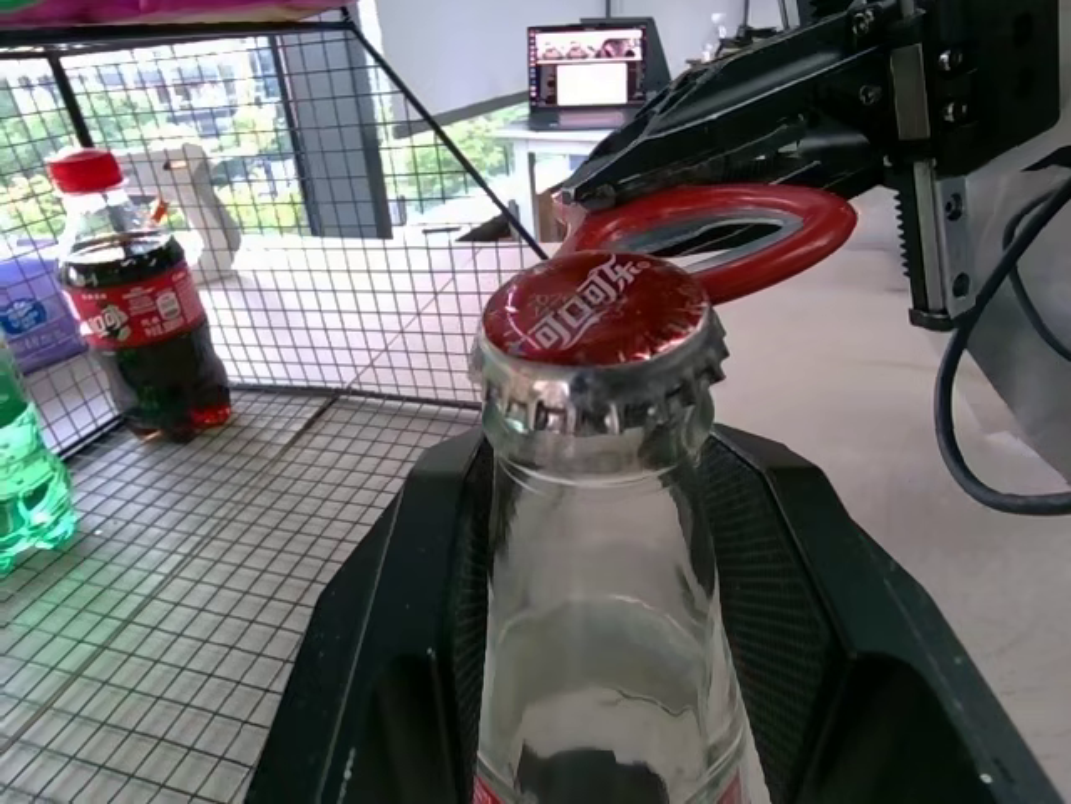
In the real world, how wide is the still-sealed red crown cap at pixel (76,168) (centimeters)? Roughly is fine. To fit around the still-sealed red crown cap at pixel (76,168), the fingers should spread 2 cm.
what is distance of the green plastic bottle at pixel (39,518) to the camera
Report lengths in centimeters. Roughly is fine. From the lens, the green plastic bottle at pixel (39,518) is about 28 cm away.
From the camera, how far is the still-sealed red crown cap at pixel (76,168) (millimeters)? The still-sealed red crown cap at pixel (76,168) sits 305 mm from the camera.
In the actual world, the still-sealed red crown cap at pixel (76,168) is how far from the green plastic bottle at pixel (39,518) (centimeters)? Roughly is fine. The vector from the still-sealed red crown cap at pixel (76,168) to the green plastic bottle at pixel (39,518) has a length of 16 cm.
